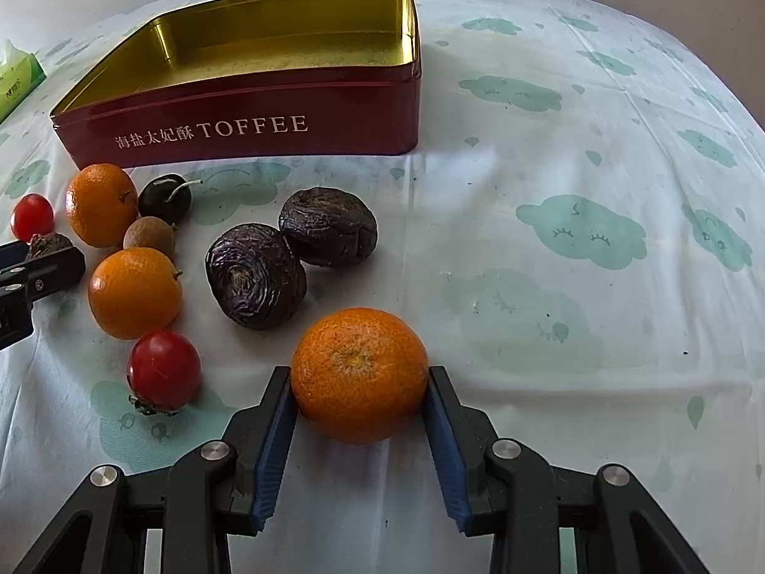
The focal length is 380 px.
Does the orange at (358, 364) surpass 2 cm in width? Return a boolean.

true

Say which is nearer to the lens: the orange at (358, 364) or the mandarin at (99, 193).

orange

